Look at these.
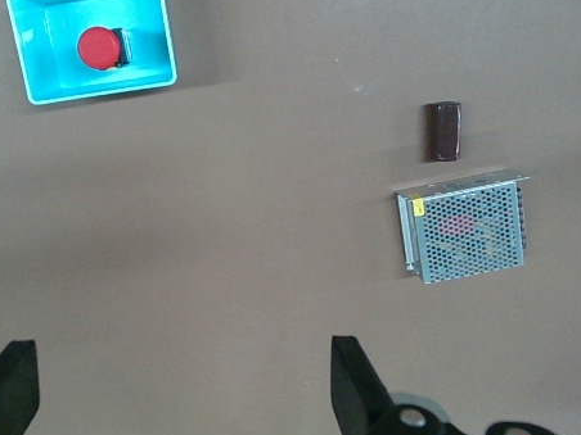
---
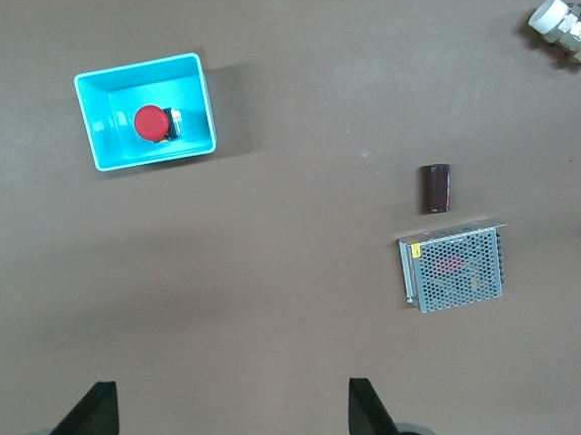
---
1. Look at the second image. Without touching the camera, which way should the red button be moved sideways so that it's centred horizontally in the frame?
right
